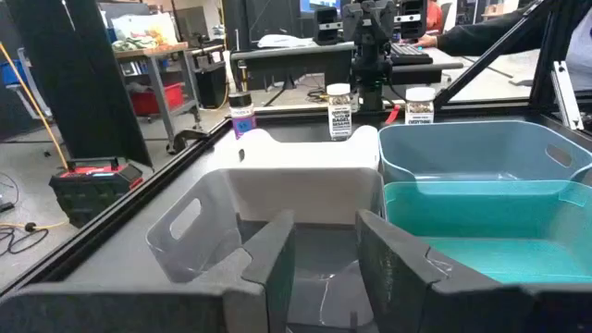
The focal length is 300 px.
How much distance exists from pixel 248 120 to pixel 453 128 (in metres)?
0.370

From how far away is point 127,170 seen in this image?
1.790 meters

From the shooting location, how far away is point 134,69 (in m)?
3.210

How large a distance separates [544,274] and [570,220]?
6.2 cm

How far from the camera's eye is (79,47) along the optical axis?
2.465 m

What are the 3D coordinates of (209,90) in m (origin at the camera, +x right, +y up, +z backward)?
(-1.337, 1.185, -4.485)

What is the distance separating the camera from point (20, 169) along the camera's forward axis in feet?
10.121

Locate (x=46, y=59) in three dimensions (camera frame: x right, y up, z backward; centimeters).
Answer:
(-224.5, 97.6, -264.0)

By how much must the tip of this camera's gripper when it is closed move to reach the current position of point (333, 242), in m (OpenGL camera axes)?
(0.029, -0.064, -0.229)

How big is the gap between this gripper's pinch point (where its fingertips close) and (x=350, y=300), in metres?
0.189

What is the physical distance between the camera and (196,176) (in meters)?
0.543

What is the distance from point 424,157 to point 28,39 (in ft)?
11.578

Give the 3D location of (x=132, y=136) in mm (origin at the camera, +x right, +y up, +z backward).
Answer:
(-1504, 296, -2698)

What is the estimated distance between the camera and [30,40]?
259.3 centimetres

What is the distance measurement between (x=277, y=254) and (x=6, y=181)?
12.917ft

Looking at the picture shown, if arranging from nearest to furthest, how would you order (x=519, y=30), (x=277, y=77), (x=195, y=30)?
(x=519, y=30) < (x=277, y=77) < (x=195, y=30)

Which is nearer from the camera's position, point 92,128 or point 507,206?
point 507,206

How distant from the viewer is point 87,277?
1.079 ft

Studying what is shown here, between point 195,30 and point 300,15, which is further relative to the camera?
point 195,30

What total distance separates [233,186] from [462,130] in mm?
318

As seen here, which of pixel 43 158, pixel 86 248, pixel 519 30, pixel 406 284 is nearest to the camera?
pixel 406 284

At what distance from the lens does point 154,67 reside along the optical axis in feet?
8.944

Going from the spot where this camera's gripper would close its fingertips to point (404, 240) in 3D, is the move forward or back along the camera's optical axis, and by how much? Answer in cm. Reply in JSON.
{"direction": "back", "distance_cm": 3.1}

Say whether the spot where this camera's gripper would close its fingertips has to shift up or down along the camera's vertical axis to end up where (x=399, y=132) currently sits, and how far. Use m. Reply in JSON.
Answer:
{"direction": "up", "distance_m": 0.071}

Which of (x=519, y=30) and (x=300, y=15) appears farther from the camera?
(x=300, y=15)

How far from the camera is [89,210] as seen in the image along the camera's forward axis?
1.874 metres

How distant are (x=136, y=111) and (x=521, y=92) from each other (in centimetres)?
324.3
